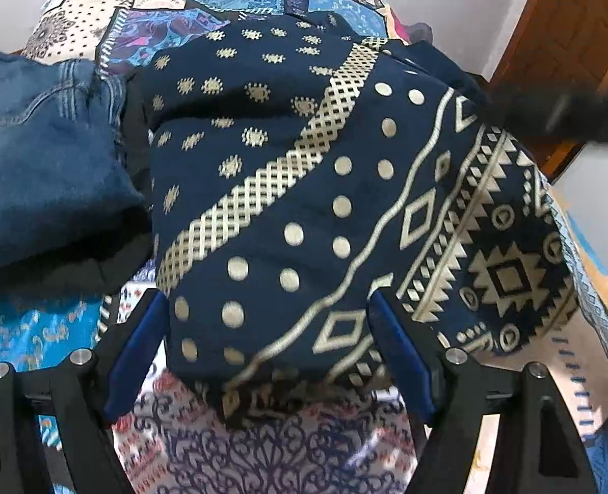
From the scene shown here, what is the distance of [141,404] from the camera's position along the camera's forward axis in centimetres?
13.4

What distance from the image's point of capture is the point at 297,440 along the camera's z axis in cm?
13.3

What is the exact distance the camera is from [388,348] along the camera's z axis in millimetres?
93

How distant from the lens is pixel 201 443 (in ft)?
0.414

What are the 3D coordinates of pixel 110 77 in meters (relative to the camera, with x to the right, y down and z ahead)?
(-0.174, -0.152, 0.214)

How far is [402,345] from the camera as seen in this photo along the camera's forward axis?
0.274ft

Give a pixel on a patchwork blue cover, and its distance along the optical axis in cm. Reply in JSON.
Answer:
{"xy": [218, 0], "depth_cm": 40.3}

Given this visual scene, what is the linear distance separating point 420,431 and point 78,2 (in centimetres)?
62.5

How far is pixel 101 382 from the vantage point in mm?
60

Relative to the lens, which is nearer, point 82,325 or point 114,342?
point 114,342

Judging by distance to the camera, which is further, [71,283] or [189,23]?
[189,23]

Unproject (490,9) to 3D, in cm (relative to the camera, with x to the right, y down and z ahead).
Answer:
(123.7, -140.1, 126.3)

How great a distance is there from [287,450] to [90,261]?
159 mm

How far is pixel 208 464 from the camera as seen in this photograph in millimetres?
120

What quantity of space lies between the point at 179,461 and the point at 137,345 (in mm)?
90

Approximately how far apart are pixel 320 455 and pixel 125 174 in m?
0.175

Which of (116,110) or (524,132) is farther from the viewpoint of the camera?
(116,110)

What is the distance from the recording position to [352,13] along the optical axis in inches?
19.45
